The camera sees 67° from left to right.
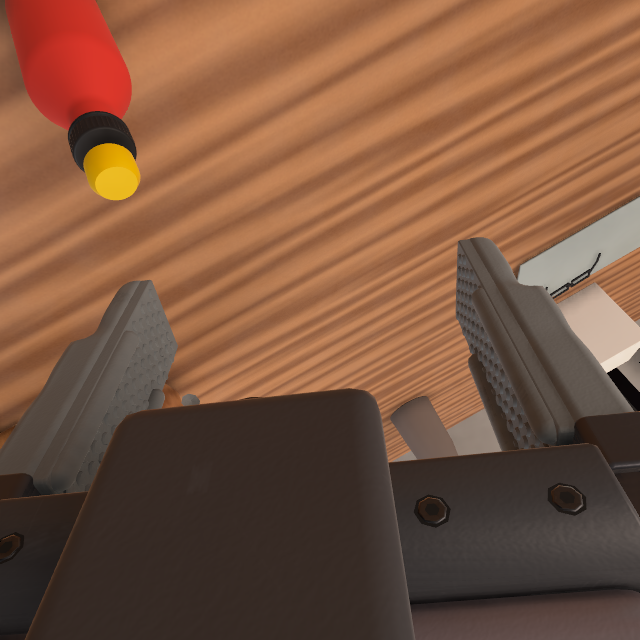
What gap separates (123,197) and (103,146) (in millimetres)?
23

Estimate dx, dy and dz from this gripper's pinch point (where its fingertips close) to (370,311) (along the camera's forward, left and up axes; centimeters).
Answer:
(62.2, -8.5, 0.6)

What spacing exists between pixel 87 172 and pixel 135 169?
0.020 m

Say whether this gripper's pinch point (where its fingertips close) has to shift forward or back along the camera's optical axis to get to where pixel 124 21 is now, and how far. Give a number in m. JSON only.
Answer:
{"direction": "forward", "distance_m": 0.162}

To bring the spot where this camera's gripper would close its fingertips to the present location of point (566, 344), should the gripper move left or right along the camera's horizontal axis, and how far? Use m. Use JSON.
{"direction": "right", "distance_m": 0.056}

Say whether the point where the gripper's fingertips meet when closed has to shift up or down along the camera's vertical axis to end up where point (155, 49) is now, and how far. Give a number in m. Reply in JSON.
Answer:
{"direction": "up", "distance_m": 0.182}

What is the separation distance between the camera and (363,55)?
418 mm

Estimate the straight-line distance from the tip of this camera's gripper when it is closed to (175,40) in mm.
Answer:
282

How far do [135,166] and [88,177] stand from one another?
0.020m

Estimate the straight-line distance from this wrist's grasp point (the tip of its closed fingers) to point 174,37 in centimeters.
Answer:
28.2

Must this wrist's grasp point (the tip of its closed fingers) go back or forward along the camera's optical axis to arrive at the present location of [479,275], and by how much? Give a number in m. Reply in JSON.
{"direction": "back", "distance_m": 0.029}

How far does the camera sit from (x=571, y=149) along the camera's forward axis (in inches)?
26.59

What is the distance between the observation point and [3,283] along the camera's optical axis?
0.435m

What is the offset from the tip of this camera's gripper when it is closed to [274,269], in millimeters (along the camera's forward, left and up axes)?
(431, 51, 54)

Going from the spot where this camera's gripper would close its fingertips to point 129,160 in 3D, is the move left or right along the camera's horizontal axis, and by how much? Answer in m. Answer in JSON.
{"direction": "left", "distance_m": 0.080}

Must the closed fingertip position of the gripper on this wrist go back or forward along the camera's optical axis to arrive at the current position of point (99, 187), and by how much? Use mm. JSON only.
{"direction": "forward", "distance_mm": 54}

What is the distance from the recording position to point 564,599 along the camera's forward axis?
56 mm

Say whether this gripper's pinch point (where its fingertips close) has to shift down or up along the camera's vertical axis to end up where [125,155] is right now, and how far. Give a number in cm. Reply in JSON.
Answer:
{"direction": "up", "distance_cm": 6.5}

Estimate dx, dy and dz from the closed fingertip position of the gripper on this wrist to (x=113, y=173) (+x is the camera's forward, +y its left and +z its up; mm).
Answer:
(52, 85, 56)

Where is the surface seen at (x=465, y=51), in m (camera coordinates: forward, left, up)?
(0.463, -0.139, 0.256)
